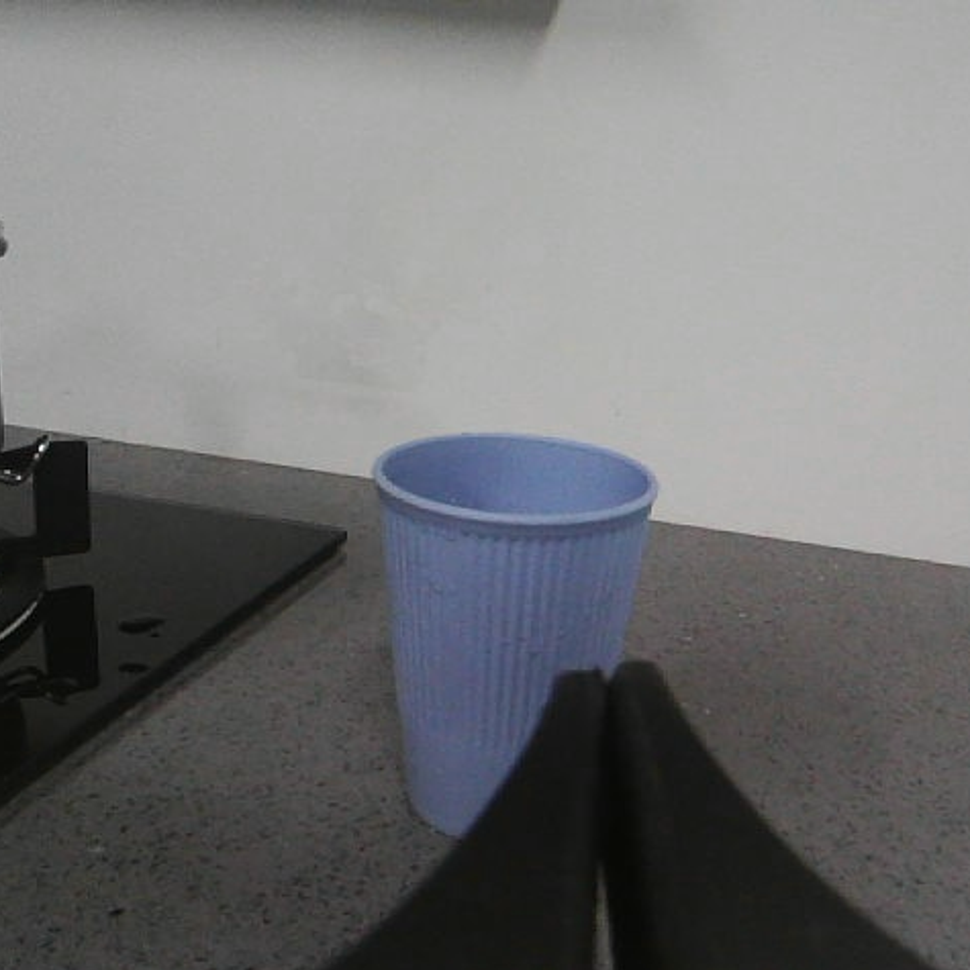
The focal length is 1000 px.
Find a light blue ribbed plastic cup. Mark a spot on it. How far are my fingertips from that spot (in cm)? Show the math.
Where the fingertips would meet: at (621, 740), depth ≈ 11.7 cm
Light blue ribbed plastic cup: at (515, 531), depth ≈ 25.1 cm
Forward = object depth - fingertip depth = 25.1 - 11.7 = 13.4 cm
Right of the fingertips ≈ -2.6 cm
Down from the fingertips ≈ -1.6 cm
Total distance = √(forward² + right² + down²) = √(13.4² + (-2.6)² + (-1.6)²) = 13.7 cm
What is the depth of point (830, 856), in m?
0.306
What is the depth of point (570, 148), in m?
0.549
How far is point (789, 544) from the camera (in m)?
0.557
